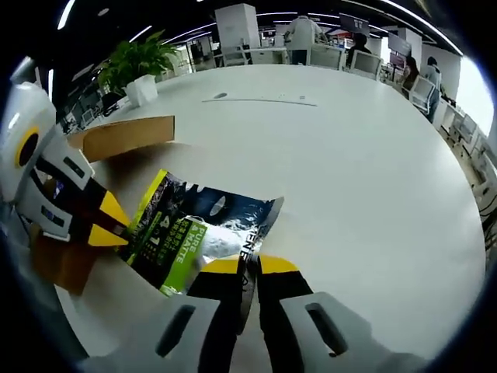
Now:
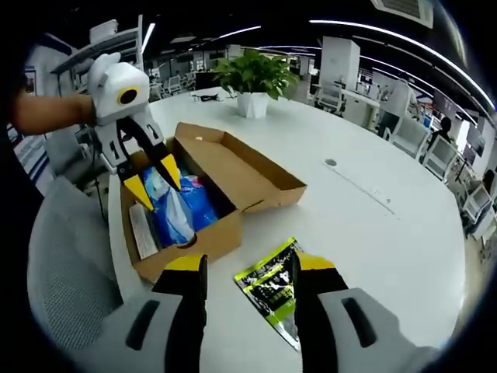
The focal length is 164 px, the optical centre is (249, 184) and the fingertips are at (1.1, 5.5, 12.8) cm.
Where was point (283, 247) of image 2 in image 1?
[155, 186]
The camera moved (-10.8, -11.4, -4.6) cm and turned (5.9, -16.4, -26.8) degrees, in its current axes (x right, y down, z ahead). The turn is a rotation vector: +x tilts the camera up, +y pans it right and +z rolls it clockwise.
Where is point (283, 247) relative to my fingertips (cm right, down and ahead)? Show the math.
Match in image 1: (155, 186)
Lens distortion: too large to triangulate
Estimated depth ≈ 24.9 cm
Right of the camera ≈ 5.5 cm
Down from the camera ≈ 10.3 cm
Offset = (right, down, depth) - fingertips = (5.5, 10.3, 24.9) - (1.1, 5.5, 12.8) = (4.4, 4.8, 12.1) cm
Between the fingers? no
